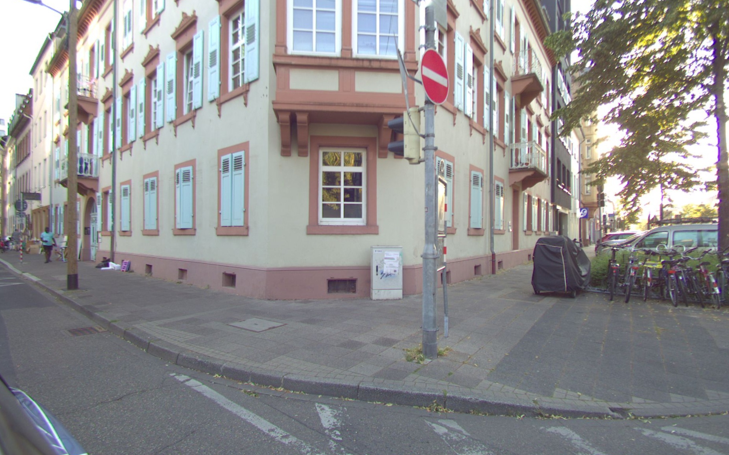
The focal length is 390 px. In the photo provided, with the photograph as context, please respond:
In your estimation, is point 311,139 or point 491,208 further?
point 491,208

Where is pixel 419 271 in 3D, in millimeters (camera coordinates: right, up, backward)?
(1166, -908, -8304)

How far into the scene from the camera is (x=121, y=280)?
11.6 meters

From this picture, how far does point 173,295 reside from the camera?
8788mm

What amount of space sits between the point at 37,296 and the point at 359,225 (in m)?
8.24

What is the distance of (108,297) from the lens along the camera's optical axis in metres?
8.57

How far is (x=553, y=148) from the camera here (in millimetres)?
23315

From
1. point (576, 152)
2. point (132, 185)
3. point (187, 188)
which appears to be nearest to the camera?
point (187, 188)

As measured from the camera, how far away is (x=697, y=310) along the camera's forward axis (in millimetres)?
7117

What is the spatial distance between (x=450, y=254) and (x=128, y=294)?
7690 mm

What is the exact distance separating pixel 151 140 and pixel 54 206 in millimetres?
17635

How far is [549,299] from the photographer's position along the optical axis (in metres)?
8.05

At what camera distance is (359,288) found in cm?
799

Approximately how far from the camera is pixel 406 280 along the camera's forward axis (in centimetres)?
812

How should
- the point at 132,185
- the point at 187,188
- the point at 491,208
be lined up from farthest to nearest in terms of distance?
the point at 132,185, the point at 491,208, the point at 187,188

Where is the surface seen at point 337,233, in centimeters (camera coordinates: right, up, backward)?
(-55, -12, -802)

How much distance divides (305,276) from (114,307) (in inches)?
146

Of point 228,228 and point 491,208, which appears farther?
point 491,208

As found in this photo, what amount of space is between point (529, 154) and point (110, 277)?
1633 centimetres

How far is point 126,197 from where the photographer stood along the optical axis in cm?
1407

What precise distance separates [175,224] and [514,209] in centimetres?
1231

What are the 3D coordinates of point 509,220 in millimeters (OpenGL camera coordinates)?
(5503, 259, -14991)

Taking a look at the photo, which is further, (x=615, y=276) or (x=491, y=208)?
(x=491, y=208)
